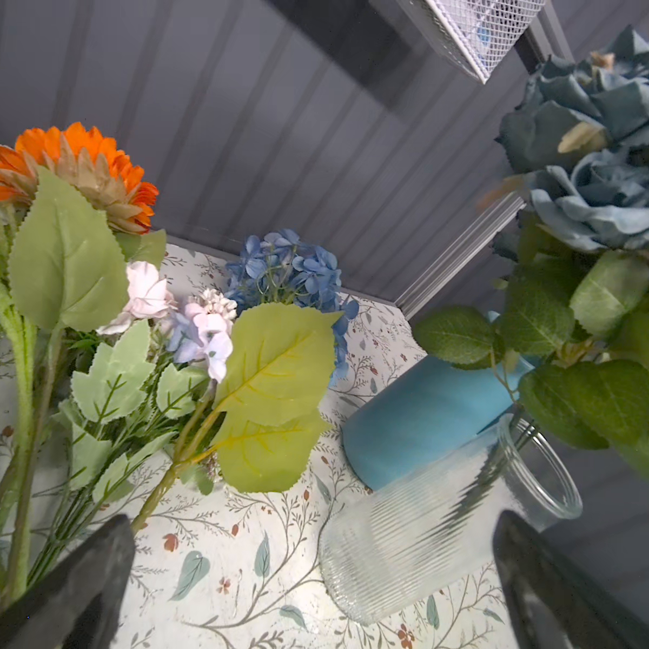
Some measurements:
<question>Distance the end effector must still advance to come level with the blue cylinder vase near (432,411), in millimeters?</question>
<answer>219</answer>
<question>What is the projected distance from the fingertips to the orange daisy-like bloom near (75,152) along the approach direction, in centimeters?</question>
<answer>22</answer>
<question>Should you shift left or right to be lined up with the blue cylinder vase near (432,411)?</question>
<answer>right</answer>
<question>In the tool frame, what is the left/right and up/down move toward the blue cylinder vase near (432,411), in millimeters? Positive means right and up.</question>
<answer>(121, -141)</answer>
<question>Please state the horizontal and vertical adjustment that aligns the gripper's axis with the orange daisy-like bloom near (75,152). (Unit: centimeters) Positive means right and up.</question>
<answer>(-16, 7)</answer>
